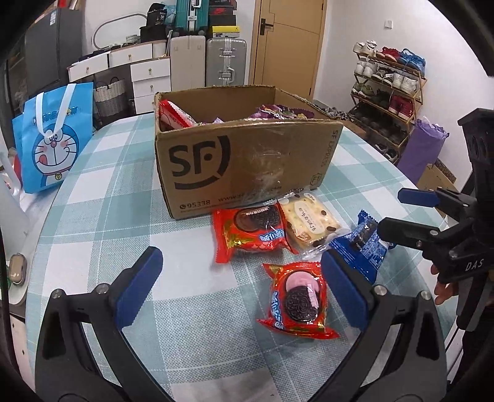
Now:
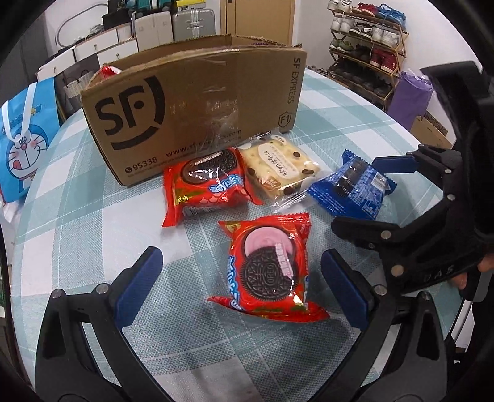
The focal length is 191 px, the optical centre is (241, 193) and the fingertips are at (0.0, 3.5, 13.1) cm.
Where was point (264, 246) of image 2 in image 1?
[299, 285]
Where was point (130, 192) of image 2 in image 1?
[178, 225]
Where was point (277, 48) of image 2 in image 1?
[322, 122]
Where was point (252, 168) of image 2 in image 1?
[289, 222]
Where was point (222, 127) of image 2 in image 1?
[268, 183]
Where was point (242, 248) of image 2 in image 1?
[284, 286]
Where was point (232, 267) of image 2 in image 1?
[276, 299]
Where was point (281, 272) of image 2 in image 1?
[310, 304]
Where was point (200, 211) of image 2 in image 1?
[246, 253]
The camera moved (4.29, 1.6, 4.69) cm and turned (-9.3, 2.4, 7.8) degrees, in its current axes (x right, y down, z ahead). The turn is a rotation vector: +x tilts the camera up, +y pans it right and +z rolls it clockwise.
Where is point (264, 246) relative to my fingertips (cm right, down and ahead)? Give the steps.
In image 1: (299, 285)
Lens distortion: too large to triangulate
Estimated depth ≈ 13.1 cm
Right of the camera = (x − centre x) × depth / focal length = (264 − 241) × 13.1 / 191 = 1.6 cm
Down from the camera = (y − centre y) × depth / focal length = (246 − 193) × 13.1 / 191 = 3.6 cm
From the fingertips = (right, down, depth) − fingertips = (1.6, 3.6, 13.1) − (0.0, 3.5, 13.1) = (1.6, 0.1, 0.0) cm
Between the fingers? yes
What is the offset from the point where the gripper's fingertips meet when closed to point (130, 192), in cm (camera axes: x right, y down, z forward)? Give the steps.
In image 1: (178, 225)
Lens distortion: too large to triangulate
Estimated depth ≈ 20.3 cm
Right of the camera ≈ -13.5 cm
Down from the camera ≈ -0.1 cm
From the fingertips = (right, down, depth) − fingertips = (-13.5, -0.1, 20.3) − (0.0, 3.5, 13.1) = (-13.5, -3.6, 7.2) cm
Between the fingers? no
